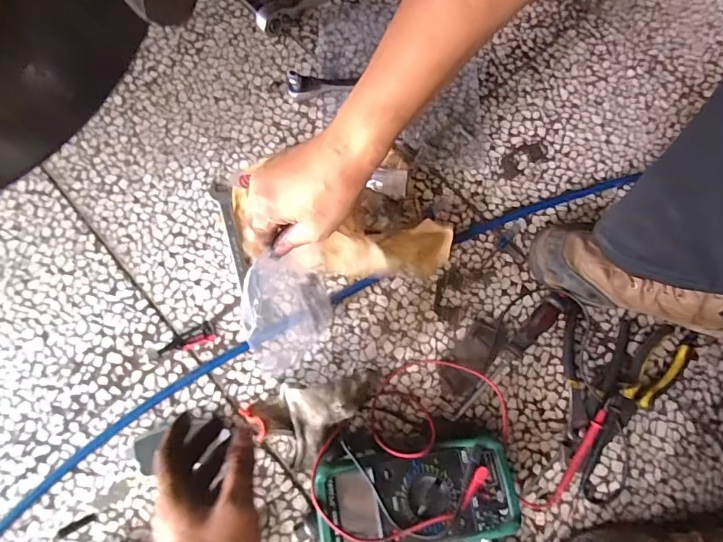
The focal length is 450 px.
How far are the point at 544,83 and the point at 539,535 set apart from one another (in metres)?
0.607

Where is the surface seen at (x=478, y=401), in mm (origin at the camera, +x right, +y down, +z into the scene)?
(141, 157, 540)

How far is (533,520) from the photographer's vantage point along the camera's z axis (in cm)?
50.4

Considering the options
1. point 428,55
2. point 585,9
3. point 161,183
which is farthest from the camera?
point 585,9

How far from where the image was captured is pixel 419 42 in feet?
0.943

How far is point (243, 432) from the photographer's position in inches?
13.40

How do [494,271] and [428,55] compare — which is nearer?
[428,55]

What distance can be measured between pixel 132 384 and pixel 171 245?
17.6 cm

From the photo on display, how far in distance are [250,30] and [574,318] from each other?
62.2 cm

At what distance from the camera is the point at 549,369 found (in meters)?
0.554

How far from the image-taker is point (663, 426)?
53.8 centimetres

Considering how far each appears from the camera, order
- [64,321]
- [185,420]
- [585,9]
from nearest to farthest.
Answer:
[185,420]
[64,321]
[585,9]

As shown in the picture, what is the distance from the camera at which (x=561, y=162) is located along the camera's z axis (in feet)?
2.089

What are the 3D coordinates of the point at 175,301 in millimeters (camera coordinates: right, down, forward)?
(-233, 39, 560)

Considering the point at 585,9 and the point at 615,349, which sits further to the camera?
the point at 585,9

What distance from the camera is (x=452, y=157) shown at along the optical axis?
0.630 meters

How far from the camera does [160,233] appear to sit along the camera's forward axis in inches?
22.99

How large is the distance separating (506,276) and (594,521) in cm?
29.6

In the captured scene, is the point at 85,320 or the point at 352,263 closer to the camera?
the point at 352,263

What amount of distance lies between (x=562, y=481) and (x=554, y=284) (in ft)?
0.754

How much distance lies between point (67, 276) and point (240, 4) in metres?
0.468

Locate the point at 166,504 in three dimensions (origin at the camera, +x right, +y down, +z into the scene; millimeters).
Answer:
(-129, 155, 297)

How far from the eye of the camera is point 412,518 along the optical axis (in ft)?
1.441
